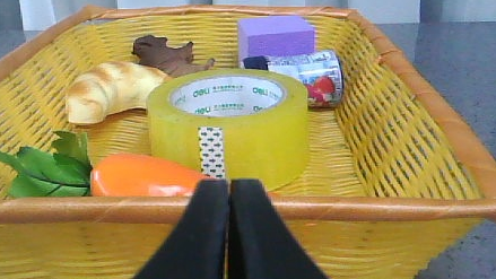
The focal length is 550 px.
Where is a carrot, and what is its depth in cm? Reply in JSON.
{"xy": [122, 175], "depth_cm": 29.8}
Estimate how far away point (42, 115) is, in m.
0.402
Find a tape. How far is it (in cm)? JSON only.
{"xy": [223, 122], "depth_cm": 33.2}
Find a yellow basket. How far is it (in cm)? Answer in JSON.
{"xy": [401, 179], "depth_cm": 30.6}
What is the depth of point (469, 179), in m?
0.244
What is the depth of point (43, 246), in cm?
22.6
